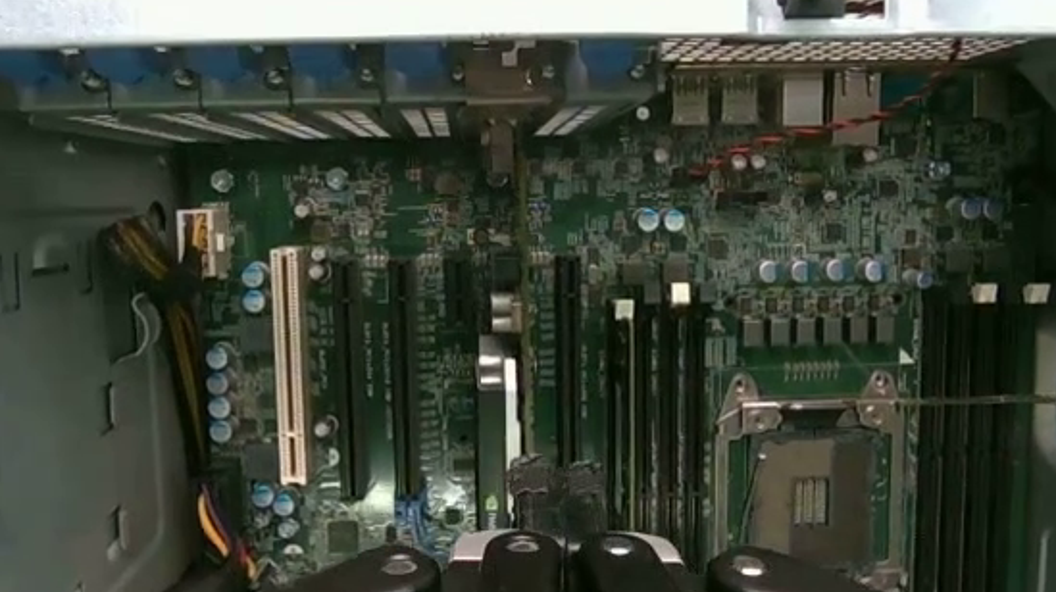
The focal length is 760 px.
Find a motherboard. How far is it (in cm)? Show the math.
Pixel: (641, 320)
Edge pixels: (206, 329), (924, 329)
Size in pixels = 924 - 206 = 718 px
Physical size: about 27.4 cm
Distance from the camera = focal length * physical size / size in pixels = 760 * 27.4 / 718 = 29.0 cm
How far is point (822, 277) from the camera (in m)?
0.288
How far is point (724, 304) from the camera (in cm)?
28.8
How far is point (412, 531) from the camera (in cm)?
28.7
